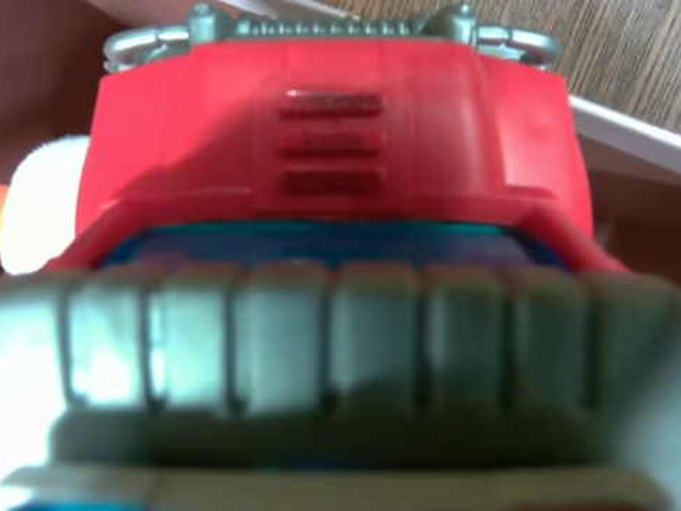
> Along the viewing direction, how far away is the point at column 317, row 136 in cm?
Approx. 6.4 centimetres.
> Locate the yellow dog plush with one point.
Not in frame.
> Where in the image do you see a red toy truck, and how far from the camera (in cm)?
column 336, row 158, 6.5 centimetres
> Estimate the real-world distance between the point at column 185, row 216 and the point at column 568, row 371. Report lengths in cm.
Approx. 5.2 centimetres.
